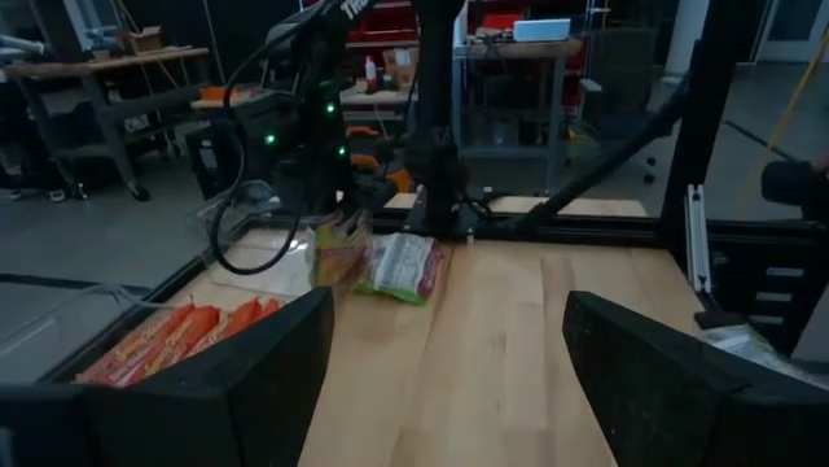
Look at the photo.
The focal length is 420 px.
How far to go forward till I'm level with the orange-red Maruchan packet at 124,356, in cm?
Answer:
20
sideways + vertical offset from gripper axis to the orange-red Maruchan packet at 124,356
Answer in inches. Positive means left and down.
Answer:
10, 6
